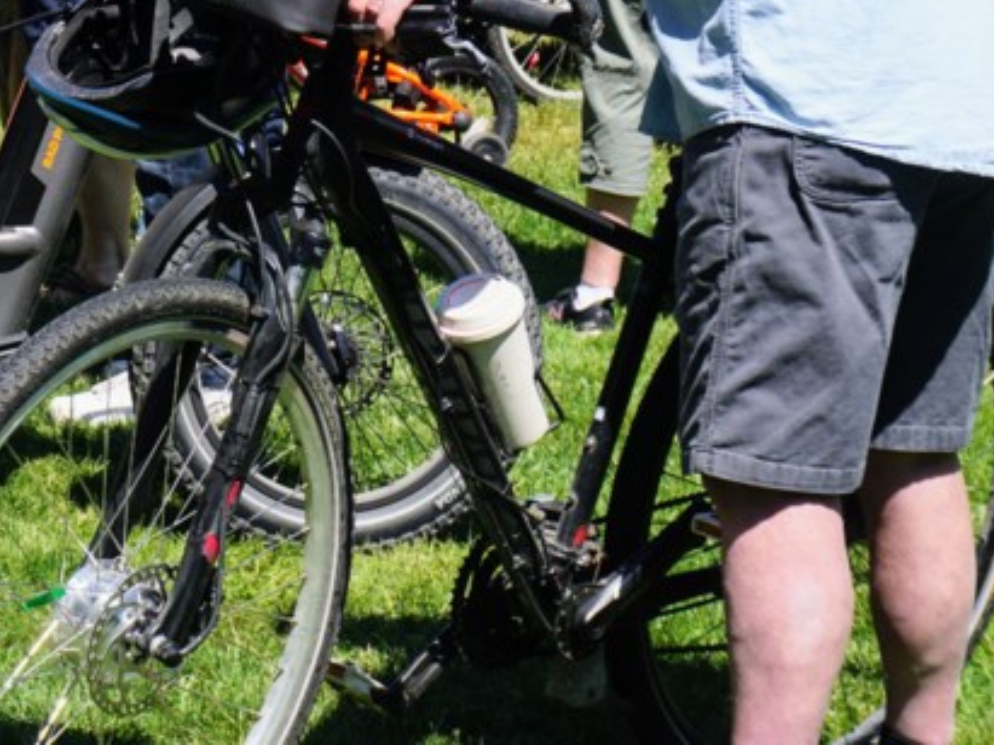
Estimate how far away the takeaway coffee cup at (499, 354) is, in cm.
747.3
